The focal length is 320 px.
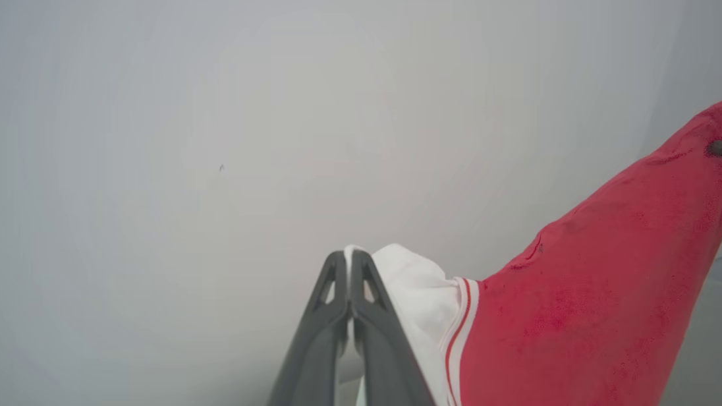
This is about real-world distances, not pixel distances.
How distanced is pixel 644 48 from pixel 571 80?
134mm

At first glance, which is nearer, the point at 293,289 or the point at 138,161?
the point at 138,161

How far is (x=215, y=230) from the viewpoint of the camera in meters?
0.44

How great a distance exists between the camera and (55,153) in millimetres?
359

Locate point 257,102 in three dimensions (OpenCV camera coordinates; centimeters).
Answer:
(-12.5, -12.1, 38.7)

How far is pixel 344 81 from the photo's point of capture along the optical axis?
40.6cm

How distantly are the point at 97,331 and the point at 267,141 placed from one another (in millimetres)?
391

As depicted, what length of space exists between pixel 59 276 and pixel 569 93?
0.77m

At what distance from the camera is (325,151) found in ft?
1.39

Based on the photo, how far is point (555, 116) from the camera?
1.579ft

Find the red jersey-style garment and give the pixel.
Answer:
(579, 308)

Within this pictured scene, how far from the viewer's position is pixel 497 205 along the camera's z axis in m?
0.52

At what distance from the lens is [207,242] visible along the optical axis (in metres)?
0.45

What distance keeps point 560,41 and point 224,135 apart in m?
0.49

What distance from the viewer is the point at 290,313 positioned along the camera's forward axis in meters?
0.53

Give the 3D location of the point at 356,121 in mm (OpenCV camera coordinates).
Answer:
(-7, -105, 420)
